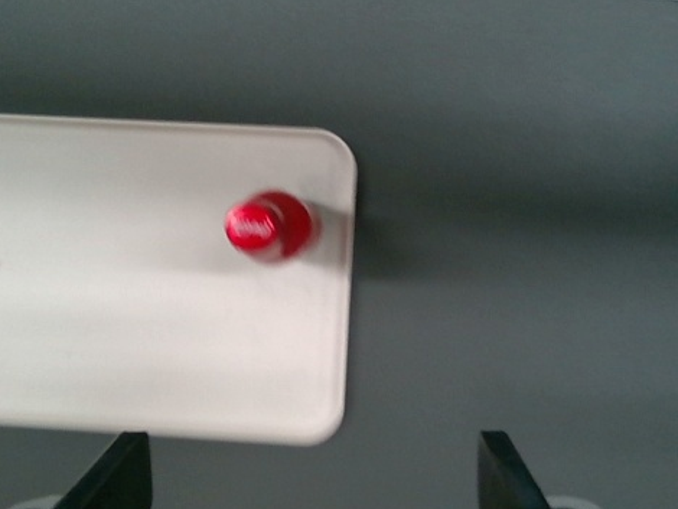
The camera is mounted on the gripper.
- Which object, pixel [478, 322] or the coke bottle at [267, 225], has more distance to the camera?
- Pixel [478, 322] is further away.
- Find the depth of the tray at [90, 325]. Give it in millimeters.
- Around 487 mm.
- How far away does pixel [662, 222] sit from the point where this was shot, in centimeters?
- That's 47 cm.
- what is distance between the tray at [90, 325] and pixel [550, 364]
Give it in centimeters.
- Roughly 40 cm in a straight line.
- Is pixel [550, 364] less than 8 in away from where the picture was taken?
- no
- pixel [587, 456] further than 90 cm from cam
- no
